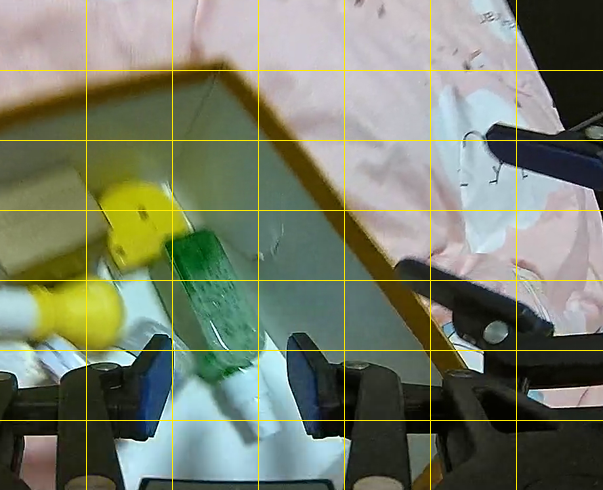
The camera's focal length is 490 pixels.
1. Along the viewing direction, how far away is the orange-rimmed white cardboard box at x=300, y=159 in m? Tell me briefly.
0.222 m.
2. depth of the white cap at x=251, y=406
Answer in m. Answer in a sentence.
It's 0.252 m away.
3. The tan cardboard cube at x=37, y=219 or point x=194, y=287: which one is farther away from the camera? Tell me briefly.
Probably point x=194, y=287.
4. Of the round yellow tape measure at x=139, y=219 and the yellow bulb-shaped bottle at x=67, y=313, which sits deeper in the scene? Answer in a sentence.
The round yellow tape measure is farther.
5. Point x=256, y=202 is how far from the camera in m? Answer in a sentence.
The camera is 0.250 m from point x=256, y=202.
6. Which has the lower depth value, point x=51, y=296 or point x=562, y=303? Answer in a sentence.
The closer one is point x=51, y=296.
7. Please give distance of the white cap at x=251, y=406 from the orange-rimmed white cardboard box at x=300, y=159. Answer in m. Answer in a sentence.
My estimate is 0.131 m.
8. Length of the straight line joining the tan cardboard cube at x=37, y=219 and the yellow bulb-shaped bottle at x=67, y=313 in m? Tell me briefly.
Roughly 0.044 m in a straight line.
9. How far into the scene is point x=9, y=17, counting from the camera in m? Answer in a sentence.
It's about 0.203 m away.
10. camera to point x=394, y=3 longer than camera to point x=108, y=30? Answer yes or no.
yes
